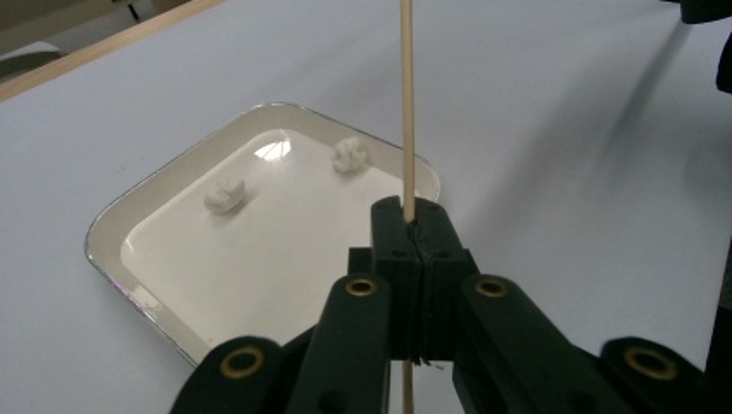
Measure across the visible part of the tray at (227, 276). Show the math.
Real size ~ 14.9 cm
Edges: (153, 321), (347, 127)
Size in the image = sqrt((347 - 153)**2 + (321 - 127)**2) = 274 px
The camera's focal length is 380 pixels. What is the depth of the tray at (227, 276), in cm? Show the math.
Distance from the camera = focal length * real size / size in the image = 380 * 14.9 / 274 = 20.7 cm
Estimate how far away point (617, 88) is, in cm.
27.0
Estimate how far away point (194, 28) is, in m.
0.397
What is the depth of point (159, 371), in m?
0.162
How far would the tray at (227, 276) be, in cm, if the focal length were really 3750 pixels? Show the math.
Distance from the camera = focal length * real size / size in the image = 3750 * 14.9 / 274 = 203.9 cm
